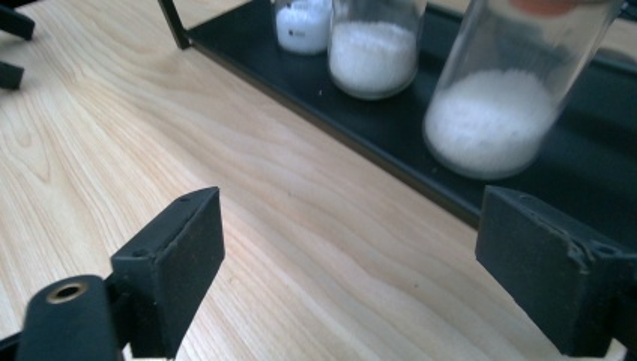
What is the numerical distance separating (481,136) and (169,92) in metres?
0.249

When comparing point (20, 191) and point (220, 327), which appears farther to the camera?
point (20, 191)

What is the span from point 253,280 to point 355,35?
0.160 metres

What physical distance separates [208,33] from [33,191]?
195 mm

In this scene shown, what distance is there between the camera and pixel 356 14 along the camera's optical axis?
0.652ft

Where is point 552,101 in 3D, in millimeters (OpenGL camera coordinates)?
(112, 38, -155)

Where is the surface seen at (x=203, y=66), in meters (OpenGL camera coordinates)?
(-0.107, 0.108, -0.304)

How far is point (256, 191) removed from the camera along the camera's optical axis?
212 mm

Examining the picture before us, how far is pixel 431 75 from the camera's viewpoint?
258 millimetres

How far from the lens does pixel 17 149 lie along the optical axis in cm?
24.9

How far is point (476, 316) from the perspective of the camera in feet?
0.514

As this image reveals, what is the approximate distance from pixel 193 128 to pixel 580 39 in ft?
0.781

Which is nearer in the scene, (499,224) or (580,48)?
(499,224)

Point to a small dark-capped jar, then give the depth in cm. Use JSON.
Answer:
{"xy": [304, 26], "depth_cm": 26.2}

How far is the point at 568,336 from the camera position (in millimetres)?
67

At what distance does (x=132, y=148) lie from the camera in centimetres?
24.3

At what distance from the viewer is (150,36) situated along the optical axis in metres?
0.343

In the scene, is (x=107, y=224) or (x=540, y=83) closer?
(x=540, y=83)
